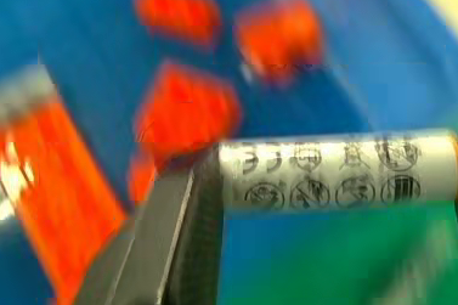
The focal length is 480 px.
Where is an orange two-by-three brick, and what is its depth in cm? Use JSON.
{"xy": [67, 207], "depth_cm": 18.2}
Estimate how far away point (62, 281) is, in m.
0.172
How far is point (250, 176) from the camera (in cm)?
9.5
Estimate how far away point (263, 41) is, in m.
0.206
